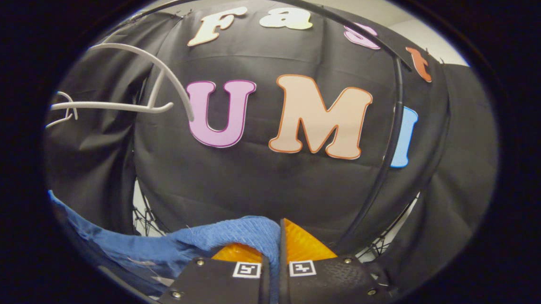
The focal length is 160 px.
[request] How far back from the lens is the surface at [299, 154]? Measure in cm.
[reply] 53.3 cm.
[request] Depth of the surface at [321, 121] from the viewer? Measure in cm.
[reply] 48.5 cm.
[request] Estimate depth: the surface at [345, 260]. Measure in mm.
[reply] 55 mm.
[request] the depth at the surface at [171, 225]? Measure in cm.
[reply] 66.3 cm.
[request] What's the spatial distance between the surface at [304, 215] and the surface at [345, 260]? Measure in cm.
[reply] 59.4 cm.
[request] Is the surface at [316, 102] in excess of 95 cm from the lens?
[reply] No.
